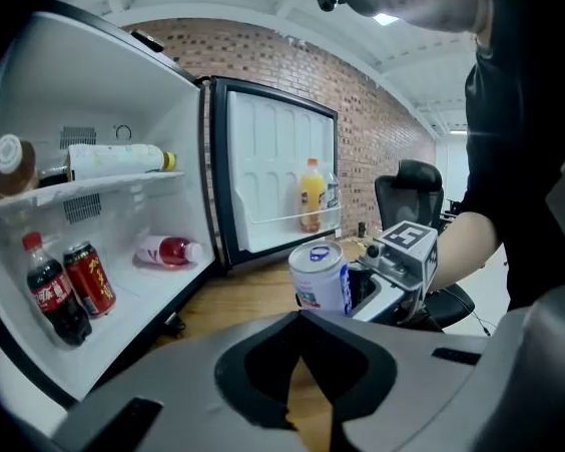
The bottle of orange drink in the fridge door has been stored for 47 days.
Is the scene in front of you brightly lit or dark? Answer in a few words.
Brightly lit.
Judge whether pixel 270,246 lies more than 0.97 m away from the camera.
No.
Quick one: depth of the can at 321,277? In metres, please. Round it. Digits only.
0.12
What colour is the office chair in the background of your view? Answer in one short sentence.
The office chair is black.
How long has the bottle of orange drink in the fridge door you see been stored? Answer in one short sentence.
It has been stored for 47 days.
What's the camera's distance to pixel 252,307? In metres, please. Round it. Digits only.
0.31
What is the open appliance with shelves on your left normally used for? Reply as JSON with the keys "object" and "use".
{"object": "refrigerator", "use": "keeping food and drinks cold"}
